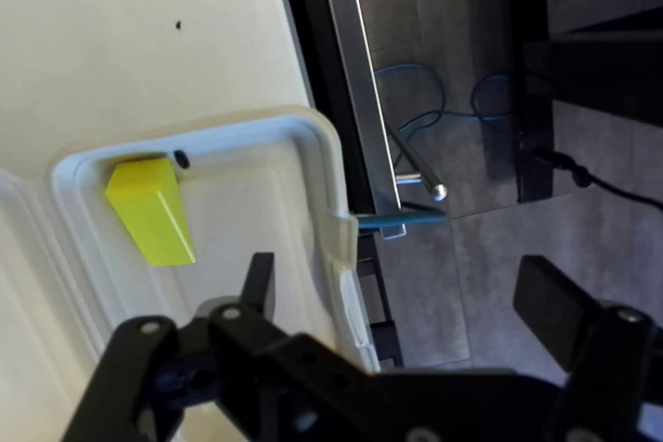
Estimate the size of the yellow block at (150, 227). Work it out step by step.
Physical span ~ 6.3 cm
Edges: (134, 161), (160, 265)
Span in the image = sqrt((160 - 134)**2 + (265 - 161)**2) = 107 px
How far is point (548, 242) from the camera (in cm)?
124.1
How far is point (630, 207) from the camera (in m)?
1.182
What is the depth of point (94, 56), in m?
0.251
